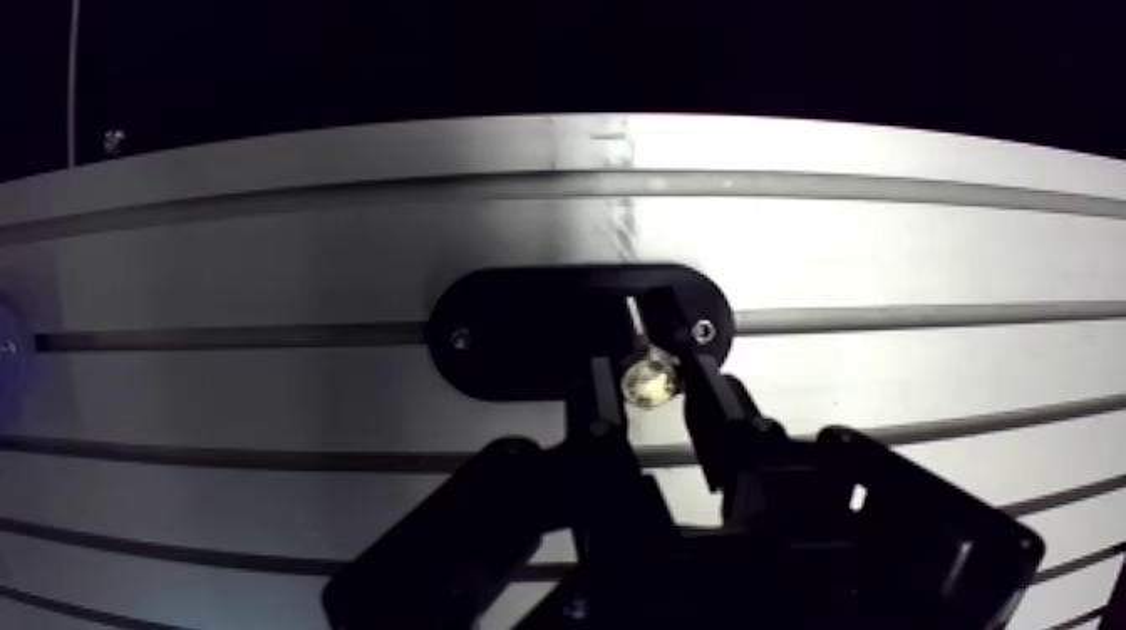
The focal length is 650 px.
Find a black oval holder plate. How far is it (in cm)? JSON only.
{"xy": [521, 324], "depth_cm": 21.5}
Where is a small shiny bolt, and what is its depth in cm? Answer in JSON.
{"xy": [701, 329], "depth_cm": 21.6}
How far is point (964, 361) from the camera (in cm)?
22.8
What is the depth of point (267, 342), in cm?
23.2
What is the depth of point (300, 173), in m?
0.214
